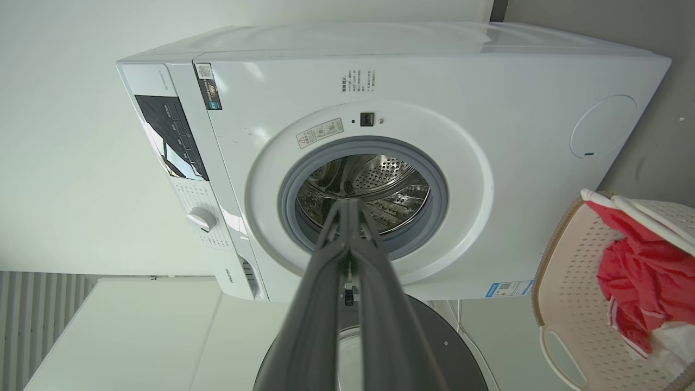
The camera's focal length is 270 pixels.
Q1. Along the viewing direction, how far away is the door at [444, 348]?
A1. 0.560 meters

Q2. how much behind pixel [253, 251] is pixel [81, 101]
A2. 0.359 meters

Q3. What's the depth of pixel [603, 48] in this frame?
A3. 0.398 meters

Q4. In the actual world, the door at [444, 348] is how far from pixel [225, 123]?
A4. 0.607 meters

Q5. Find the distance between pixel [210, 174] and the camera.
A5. 0.488 meters

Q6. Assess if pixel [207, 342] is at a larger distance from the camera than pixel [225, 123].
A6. Yes

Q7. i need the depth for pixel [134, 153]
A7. 1.103 meters

